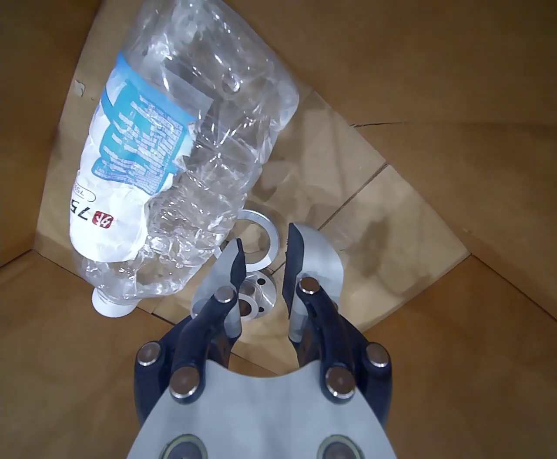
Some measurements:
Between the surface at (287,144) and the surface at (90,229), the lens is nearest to the surface at (90,229).
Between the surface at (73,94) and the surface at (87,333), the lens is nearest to the surface at (73,94).
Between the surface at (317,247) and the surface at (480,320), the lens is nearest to the surface at (317,247).
